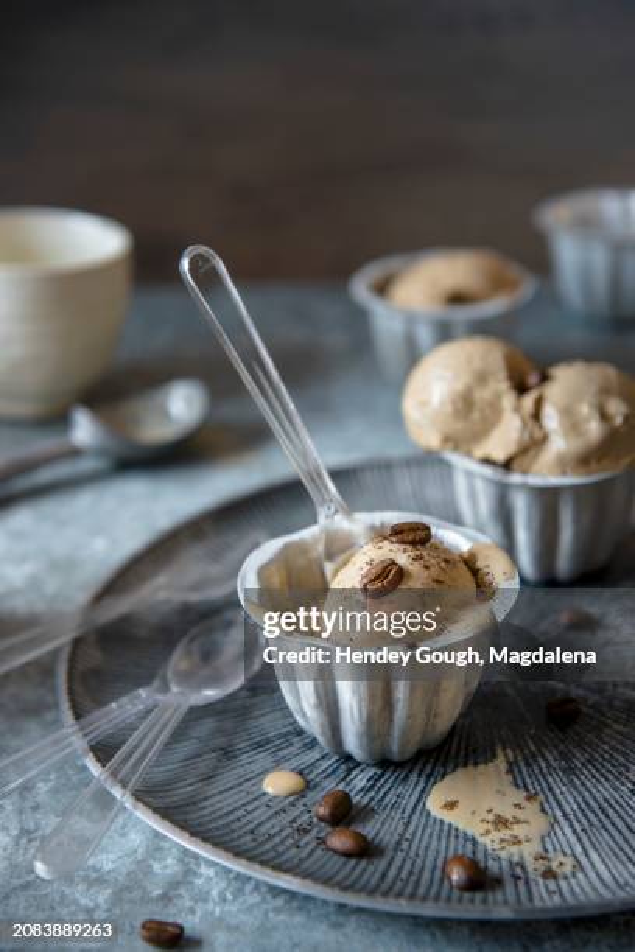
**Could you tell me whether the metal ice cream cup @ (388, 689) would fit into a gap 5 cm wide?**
No

